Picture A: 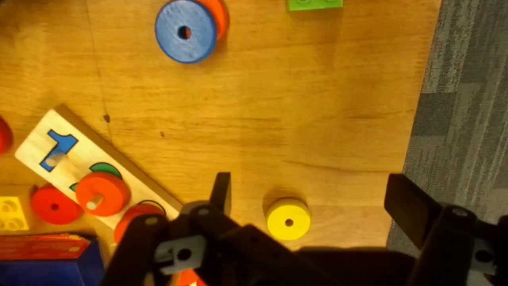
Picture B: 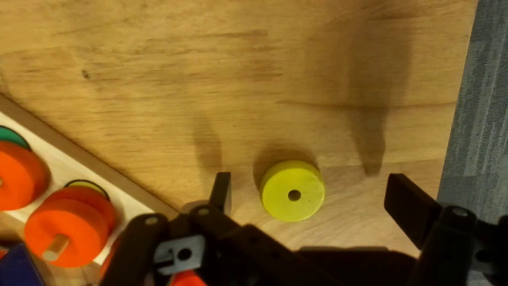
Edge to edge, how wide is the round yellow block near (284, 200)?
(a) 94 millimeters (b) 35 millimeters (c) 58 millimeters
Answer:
b
